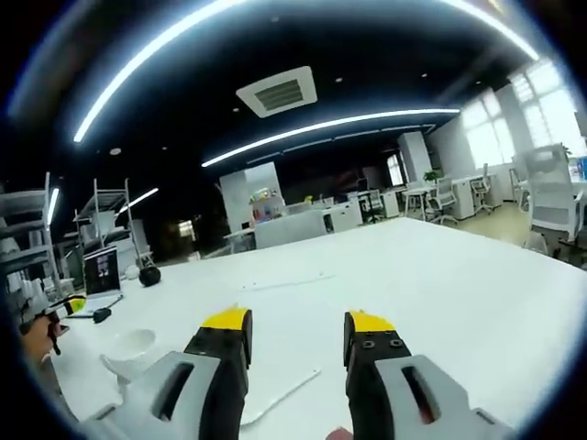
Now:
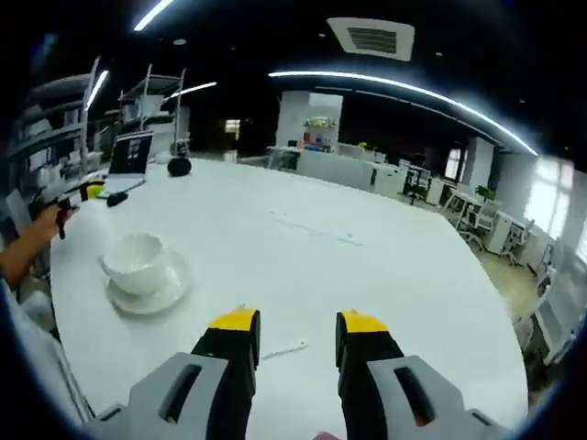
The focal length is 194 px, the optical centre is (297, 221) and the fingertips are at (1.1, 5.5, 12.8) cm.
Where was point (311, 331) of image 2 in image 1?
[317, 358]
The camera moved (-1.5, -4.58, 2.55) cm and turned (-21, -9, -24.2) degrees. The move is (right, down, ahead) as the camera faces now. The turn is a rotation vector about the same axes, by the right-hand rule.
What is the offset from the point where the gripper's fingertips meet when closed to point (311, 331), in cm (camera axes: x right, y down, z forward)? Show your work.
Match in image 1: (317, 358)
Lens distortion: too large to triangulate
Depth ≈ 22.4 cm
Right of the camera ≈ 1.9 cm
Down from the camera ≈ 14.5 cm
Offset = (right, down, depth) − fingertips = (1.9, 14.5, 22.4) − (1.1, 5.5, 12.8) = (0.8, 9.0, 9.6) cm
Between the fingers? no
